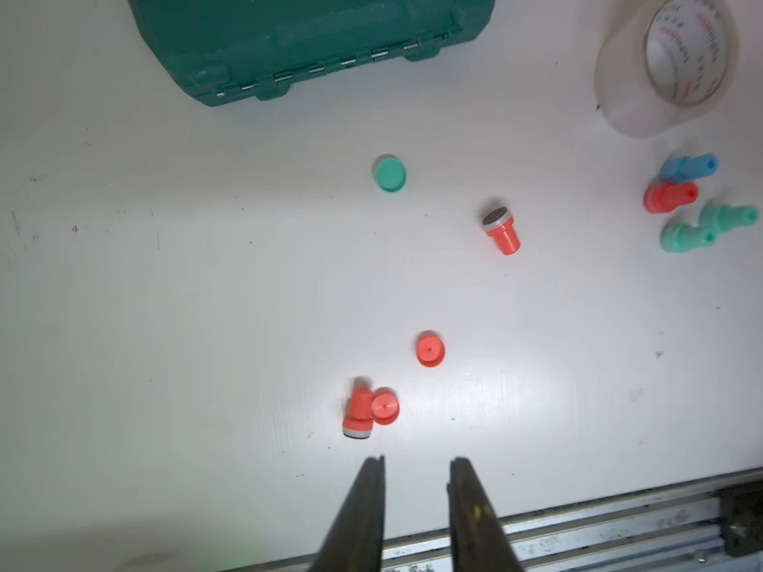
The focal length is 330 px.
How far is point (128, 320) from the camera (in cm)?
26.0
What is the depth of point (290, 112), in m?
0.264
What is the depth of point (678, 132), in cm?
31.3
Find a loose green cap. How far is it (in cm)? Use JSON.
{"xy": [390, 173], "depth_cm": 27.6}
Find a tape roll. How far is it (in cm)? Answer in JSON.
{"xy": [670, 65], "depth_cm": 30.4}
